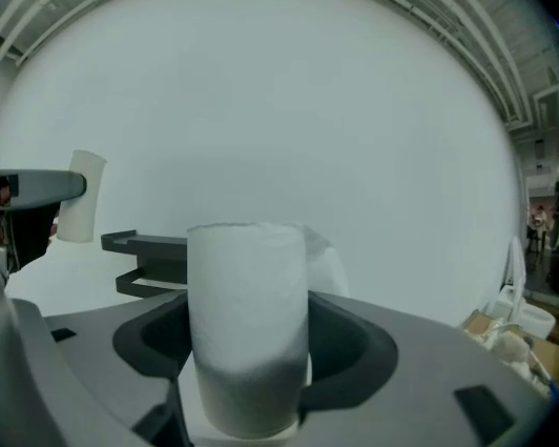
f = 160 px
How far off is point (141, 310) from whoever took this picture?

2.2 inches.

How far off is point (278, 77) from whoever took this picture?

10.3 inches.

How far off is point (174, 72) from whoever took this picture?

8.4 inches.

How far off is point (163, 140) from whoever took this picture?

8.9 inches.

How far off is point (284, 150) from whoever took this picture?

10.7 inches.

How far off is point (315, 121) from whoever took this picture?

11.1 inches.

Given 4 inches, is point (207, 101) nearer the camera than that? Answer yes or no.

no

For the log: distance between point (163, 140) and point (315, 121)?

Estimated: 11.9 inches.

